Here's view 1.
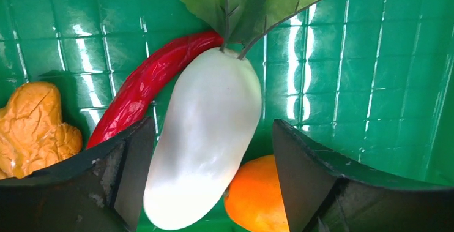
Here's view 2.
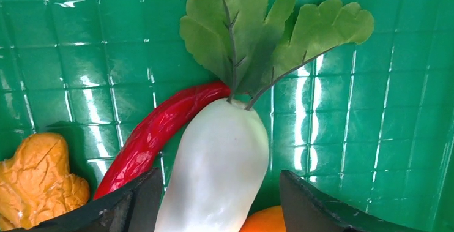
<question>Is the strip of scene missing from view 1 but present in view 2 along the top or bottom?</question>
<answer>top</answer>
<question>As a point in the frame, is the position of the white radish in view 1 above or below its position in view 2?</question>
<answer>above</answer>
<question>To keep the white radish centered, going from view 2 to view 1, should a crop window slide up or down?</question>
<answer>up</answer>
